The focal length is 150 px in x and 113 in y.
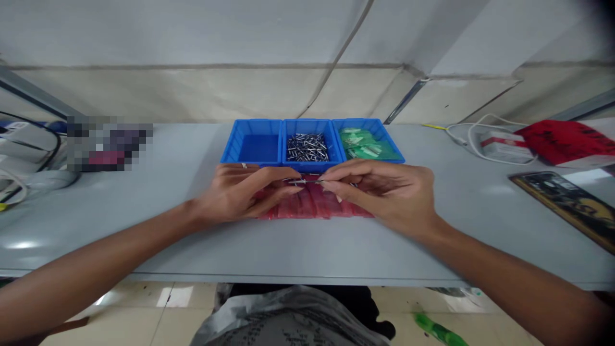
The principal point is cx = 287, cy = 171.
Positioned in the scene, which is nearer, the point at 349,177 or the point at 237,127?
the point at 349,177

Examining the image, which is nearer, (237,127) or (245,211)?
(245,211)

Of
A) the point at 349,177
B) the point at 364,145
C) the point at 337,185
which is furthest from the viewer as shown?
the point at 364,145

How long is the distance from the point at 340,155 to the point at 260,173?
0.169 meters

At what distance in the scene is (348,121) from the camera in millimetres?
318

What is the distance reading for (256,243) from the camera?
208mm

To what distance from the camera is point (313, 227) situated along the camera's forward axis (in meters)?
0.212

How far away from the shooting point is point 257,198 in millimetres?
171

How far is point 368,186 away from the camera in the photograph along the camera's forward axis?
184 millimetres

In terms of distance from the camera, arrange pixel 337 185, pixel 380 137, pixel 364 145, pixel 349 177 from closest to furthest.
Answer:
pixel 337 185
pixel 349 177
pixel 364 145
pixel 380 137

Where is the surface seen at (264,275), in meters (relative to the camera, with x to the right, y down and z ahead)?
(-0.031, 0.185, 0.203)

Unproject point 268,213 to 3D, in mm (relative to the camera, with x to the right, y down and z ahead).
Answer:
(-27, 80, 218)

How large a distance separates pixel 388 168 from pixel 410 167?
0.058 ft

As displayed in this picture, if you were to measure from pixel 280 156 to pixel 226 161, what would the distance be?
0.090m

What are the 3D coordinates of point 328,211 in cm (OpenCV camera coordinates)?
(5.9, 7.7, 22.0)

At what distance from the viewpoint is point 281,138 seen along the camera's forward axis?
10.90 inches

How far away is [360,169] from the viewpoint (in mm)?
142

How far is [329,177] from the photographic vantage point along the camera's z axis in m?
0.151

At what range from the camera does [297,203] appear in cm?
22.9

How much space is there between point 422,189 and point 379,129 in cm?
22.3

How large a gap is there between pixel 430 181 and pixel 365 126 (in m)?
0.237

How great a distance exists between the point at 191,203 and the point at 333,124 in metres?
0.300

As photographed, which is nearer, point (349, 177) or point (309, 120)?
point (349, 177)
